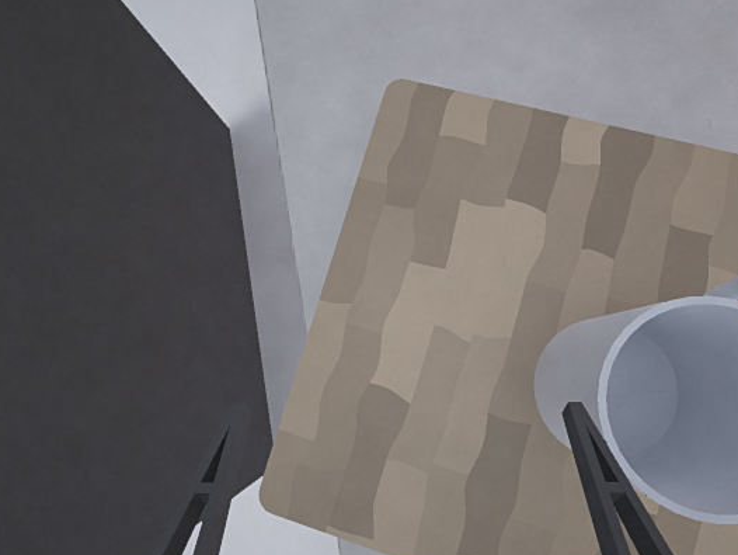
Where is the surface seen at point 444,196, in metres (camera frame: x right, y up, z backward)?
(0.048, 0.051, -0.272)

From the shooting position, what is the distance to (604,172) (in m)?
0.26

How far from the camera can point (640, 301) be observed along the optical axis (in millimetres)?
245

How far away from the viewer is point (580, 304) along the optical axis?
249 mm

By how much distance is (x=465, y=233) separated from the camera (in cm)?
26.5

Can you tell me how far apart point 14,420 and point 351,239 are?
39.4 centimetres

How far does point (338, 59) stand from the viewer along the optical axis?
30.0 cm

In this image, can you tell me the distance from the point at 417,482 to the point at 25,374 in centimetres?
42.5

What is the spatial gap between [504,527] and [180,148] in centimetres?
89.0

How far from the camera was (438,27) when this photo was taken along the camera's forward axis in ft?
0.97

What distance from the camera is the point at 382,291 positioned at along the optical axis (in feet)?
0.87

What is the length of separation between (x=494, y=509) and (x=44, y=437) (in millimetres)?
457

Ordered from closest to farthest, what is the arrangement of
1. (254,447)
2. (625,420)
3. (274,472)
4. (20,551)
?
(625,420), (274,472), (20,551), (254,447)

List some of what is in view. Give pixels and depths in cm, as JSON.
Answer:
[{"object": "mug", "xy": [699, 398], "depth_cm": 21.1}]

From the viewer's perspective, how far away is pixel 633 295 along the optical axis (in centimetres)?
24.6

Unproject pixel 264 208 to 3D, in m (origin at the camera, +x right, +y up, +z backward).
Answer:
(-0.272, 0.178, -1.149)

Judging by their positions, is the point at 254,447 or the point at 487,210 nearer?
the point at 487,210

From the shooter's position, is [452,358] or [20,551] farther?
[20,551]
